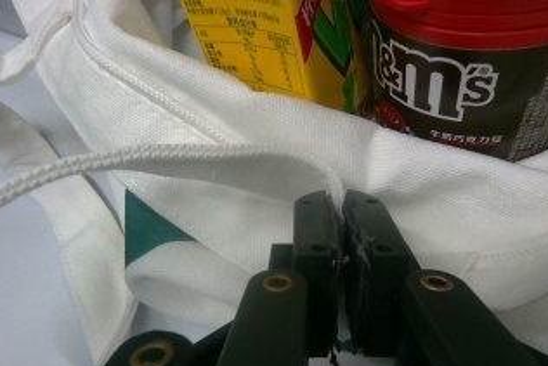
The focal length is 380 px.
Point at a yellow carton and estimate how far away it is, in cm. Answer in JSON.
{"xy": [281, 42], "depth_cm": 10.6}
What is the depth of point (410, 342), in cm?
7.1
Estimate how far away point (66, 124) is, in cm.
20.9
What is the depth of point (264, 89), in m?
0.125
